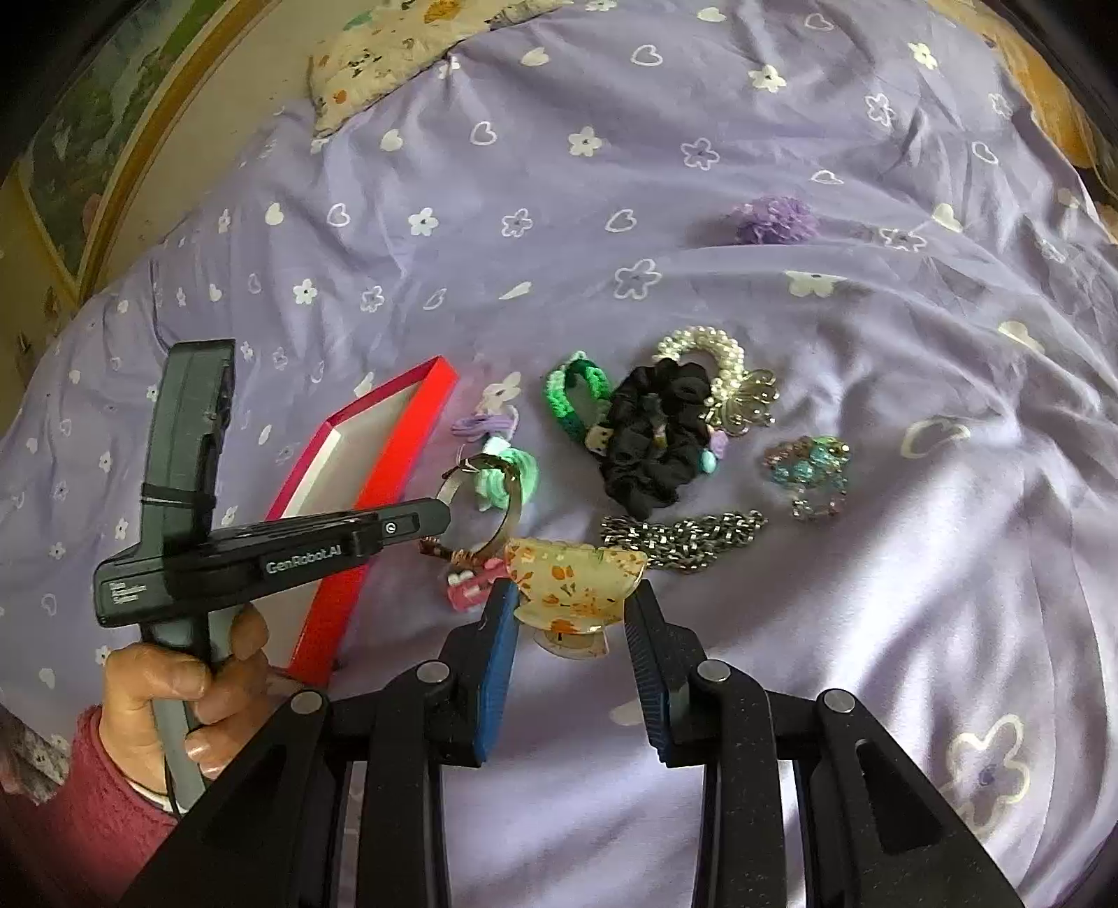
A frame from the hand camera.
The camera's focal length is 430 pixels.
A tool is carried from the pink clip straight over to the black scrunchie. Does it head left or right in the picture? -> right
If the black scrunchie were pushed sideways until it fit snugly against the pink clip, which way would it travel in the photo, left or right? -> left
